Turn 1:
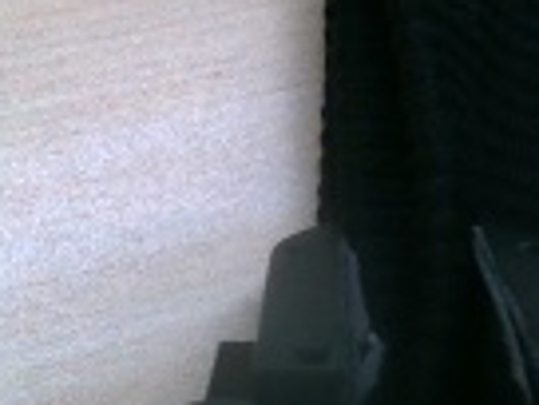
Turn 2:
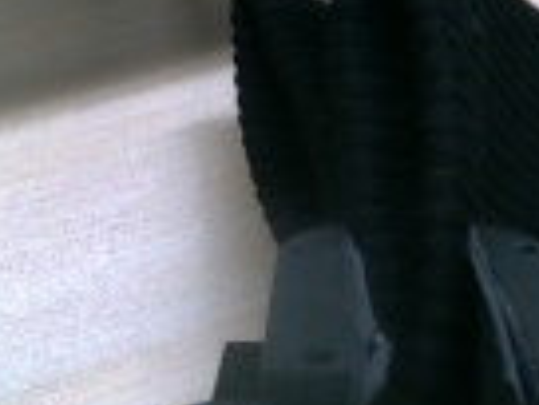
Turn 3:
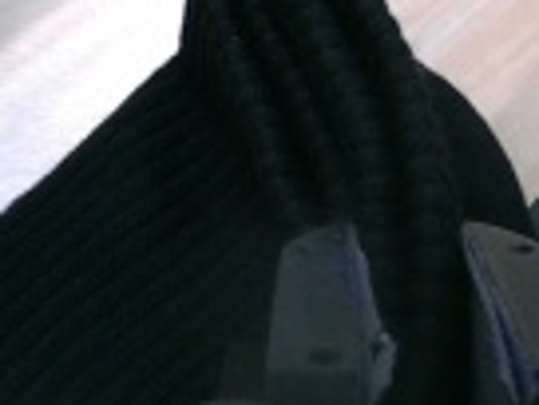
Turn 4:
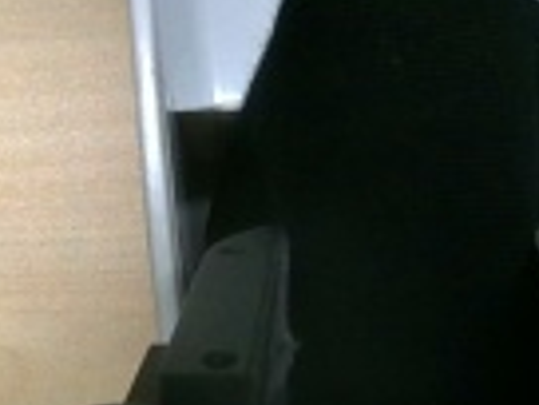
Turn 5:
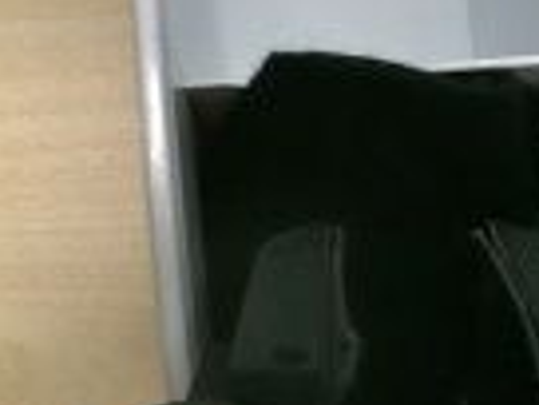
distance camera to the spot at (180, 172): 98 mm
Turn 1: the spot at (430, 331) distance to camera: 93 mm
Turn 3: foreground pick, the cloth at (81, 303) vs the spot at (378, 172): the spot at (378, 172)
